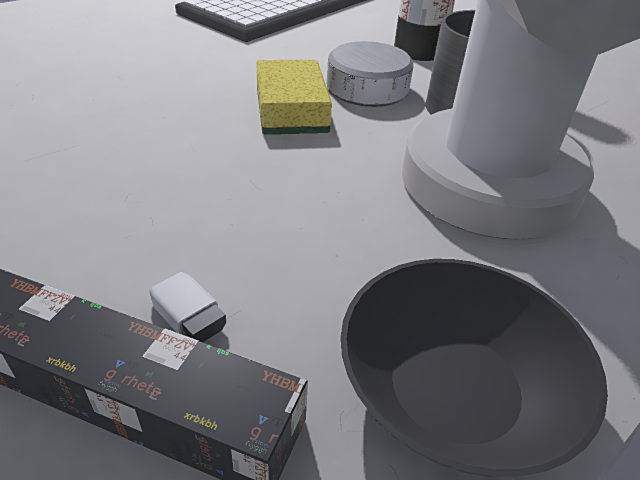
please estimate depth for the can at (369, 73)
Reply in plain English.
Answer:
In this image, the depth of the can at (369, 73) is roughly 49.3 cm.
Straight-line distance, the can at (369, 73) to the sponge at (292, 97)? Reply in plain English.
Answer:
The distance of the can at (369, 73) from the sponge at (292, 97) is about 8.5 cm.
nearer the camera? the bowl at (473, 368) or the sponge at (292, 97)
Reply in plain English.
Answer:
Of the sponge at (292, 97) and the bowl at (473, 368), the one nearer the lens is the bowl.
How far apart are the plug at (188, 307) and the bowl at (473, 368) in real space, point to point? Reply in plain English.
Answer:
The vector from the plug at (188, 307) to the bowl at (473, 368) has a length of 16.0 cm.
